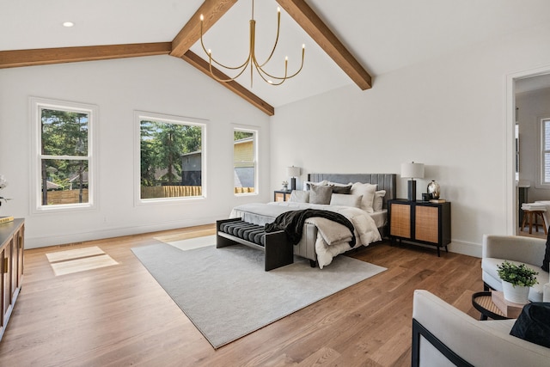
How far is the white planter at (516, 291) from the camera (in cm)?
169.4
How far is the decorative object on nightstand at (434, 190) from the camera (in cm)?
429.3
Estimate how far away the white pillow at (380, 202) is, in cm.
489.8
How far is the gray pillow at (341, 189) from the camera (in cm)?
510.5
